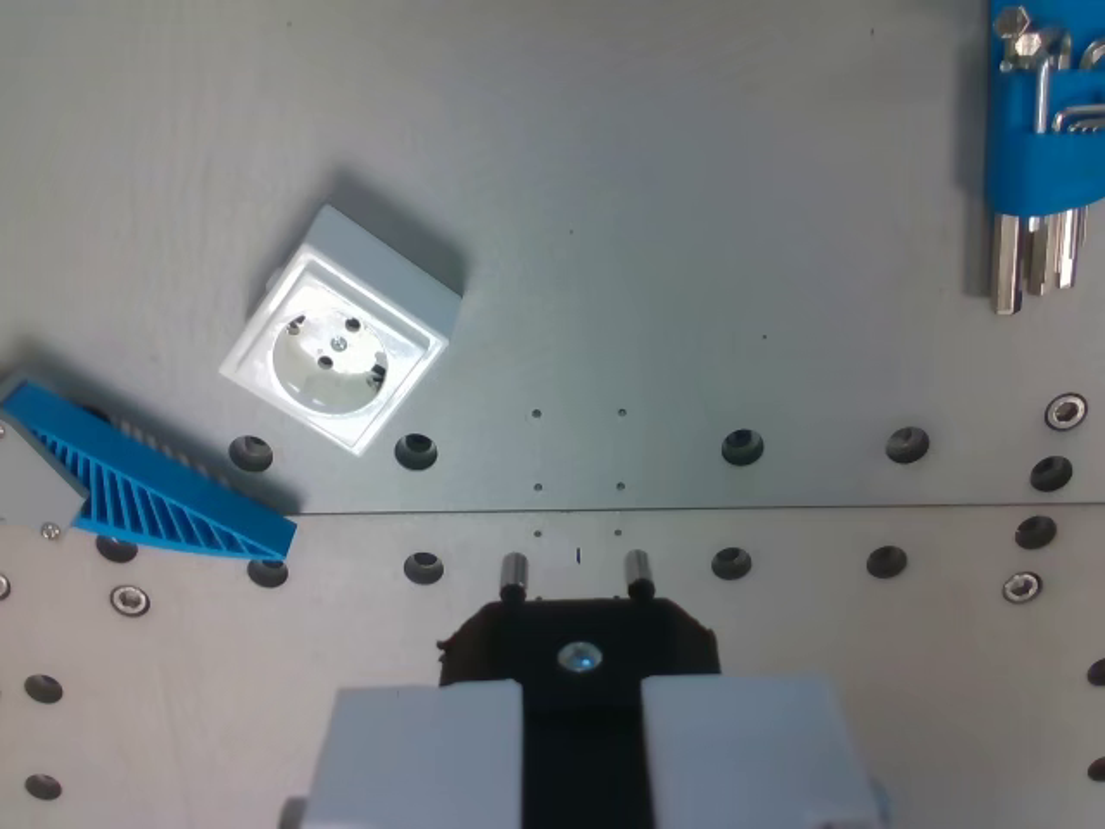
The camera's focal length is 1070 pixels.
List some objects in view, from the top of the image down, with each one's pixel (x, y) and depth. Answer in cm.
blue hex key set: [1047, 99], 36.5 cm
blue ribbed plastic part: [1028, 173], 37.9 cm
white power socket: [339, 337], 38.8 cm
blue ribbed plastic part: [138, 494], 41.7 cm

